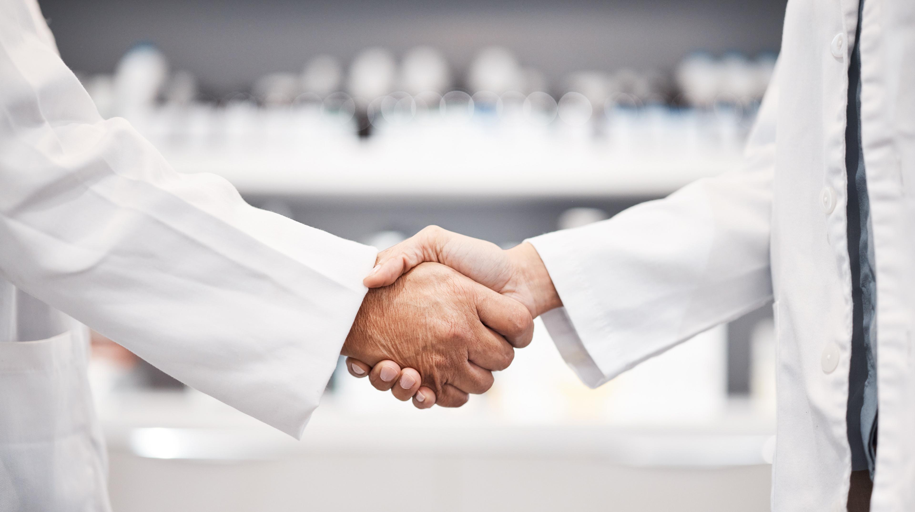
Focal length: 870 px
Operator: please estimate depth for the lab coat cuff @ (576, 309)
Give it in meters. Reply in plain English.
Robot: Looks like 0.681 metres.
